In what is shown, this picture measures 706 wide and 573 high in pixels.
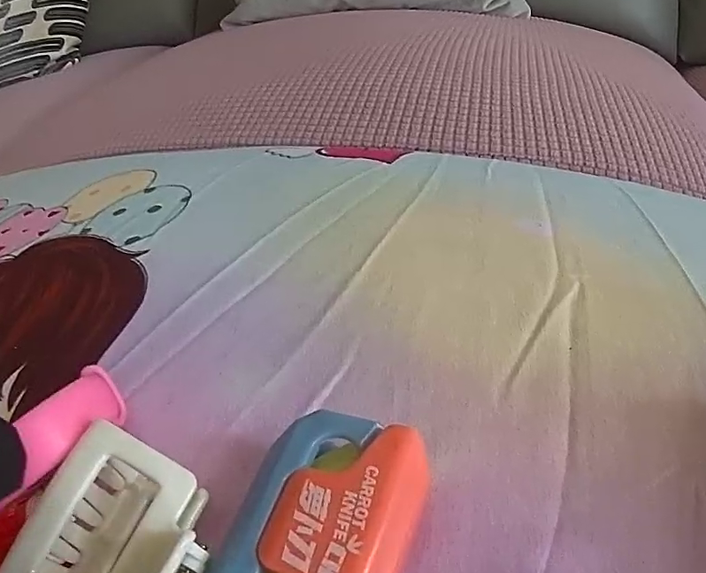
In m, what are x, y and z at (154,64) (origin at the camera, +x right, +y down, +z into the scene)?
(-0.235, -0.285, 0.602)

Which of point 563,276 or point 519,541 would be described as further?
point 563,276

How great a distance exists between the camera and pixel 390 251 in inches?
8.33

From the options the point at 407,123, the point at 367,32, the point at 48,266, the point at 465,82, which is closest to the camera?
the point at 48,266

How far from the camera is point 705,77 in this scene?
2.015 feet

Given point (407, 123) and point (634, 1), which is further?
point (634, 1)

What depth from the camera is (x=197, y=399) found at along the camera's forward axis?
0.162m

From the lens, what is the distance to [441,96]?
1.234 ft

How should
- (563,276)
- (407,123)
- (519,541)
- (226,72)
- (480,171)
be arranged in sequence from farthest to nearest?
(226,72), (407,123), (480,171), (563,276), (519,541)

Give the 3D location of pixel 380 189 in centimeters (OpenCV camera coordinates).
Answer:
(1.3, -4.6, 25.5)

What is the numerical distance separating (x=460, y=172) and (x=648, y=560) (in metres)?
0.202

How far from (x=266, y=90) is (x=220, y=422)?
34.1cm

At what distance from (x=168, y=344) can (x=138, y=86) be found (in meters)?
0.455

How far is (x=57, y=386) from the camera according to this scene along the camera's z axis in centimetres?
17.5

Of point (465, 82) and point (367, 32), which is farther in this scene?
point (367, 32)

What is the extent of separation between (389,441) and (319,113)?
0.300 metres

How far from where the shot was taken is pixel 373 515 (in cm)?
11.0

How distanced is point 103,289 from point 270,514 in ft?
0.469

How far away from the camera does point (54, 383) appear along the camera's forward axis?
0.176 metres

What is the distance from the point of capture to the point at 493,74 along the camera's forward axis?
1.350 ft

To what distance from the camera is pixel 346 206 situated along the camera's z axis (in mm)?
243

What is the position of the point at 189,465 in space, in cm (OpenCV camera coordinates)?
(-4.7, 4.9, 14.3)

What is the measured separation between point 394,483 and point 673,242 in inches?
6.87
